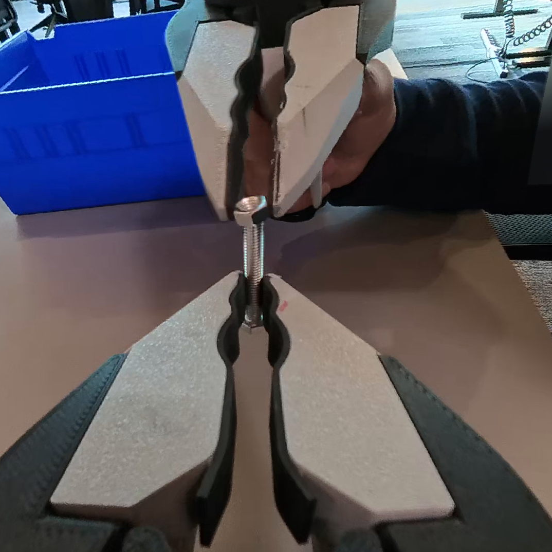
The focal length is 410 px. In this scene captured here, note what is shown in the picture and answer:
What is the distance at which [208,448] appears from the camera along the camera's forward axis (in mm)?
70

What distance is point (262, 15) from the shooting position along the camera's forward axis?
7.32 inches

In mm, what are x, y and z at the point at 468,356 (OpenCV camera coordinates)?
(103, 45, 226)

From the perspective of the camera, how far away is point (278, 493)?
0.074 m

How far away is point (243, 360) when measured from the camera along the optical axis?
0.232 metres

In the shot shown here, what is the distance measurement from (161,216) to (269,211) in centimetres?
25.0

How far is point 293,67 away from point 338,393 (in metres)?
0.115

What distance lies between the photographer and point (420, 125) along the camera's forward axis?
10.49 inches

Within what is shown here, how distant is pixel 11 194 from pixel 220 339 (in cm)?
34.2

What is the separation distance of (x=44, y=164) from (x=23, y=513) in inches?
13.33

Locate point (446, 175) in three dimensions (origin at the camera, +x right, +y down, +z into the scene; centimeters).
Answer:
(10.9, -6.3, 28.3)

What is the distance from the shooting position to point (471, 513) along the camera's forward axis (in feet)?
0.203

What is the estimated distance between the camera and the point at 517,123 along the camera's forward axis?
28.7 centimetres

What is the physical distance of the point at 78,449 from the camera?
0.069 meters

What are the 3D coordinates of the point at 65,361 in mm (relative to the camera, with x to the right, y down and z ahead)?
(-128, 52, 238)

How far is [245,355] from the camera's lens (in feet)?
0.768
